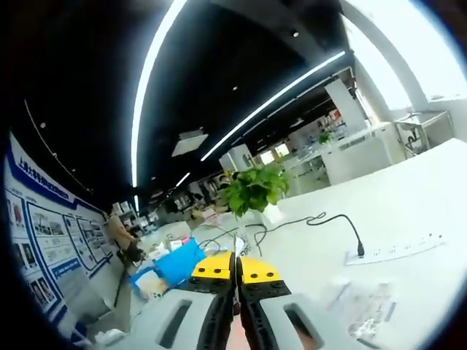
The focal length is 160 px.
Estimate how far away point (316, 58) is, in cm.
225.9
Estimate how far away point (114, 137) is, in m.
2.069
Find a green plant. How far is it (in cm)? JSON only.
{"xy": [258, 186], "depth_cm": 70.8}
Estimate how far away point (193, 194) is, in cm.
509.8
